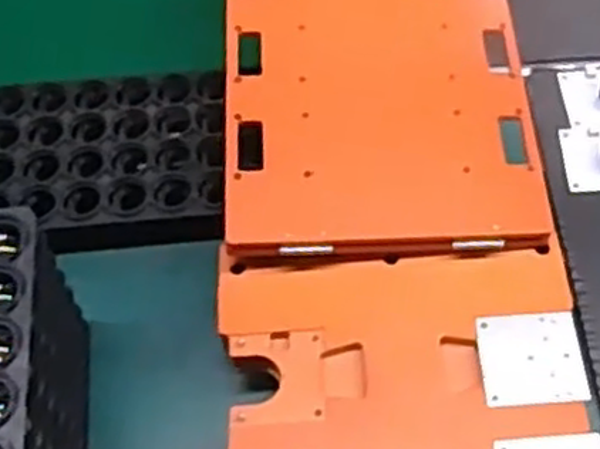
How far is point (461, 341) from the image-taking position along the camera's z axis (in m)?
0.444

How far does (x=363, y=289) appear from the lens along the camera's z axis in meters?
0.462

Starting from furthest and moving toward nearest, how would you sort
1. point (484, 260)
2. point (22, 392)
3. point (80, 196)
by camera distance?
point (80, 196) > point (484, 260) > point (22, 392)

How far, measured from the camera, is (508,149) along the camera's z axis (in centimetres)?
47.9

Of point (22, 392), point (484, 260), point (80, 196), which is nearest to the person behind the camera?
point (22, 392)

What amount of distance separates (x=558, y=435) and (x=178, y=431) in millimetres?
179

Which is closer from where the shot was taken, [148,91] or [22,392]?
[22,392]

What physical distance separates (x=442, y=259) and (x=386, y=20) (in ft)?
0.471

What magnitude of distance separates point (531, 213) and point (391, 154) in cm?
7.6

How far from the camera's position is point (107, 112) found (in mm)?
539

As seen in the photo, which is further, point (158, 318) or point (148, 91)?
point (148, 91)

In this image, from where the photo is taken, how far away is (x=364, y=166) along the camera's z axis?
475 millimetres

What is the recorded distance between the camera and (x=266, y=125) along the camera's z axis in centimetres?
48.6

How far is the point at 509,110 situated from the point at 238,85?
14.5cm

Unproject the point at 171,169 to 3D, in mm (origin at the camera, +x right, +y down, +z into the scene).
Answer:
(-69, -30, 520)

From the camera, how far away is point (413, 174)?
1.552ft

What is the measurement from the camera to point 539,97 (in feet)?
1.804

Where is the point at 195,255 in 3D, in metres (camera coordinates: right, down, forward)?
(-0.054, 0.015, 0.501)

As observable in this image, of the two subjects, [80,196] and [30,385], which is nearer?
[30,385]

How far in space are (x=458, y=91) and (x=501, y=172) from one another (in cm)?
5.4

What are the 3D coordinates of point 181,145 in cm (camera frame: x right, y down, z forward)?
(-6.5, -4.4, 52.6)

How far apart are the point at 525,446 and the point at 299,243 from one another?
13.8cm

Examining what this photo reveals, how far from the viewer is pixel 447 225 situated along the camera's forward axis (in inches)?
18.13
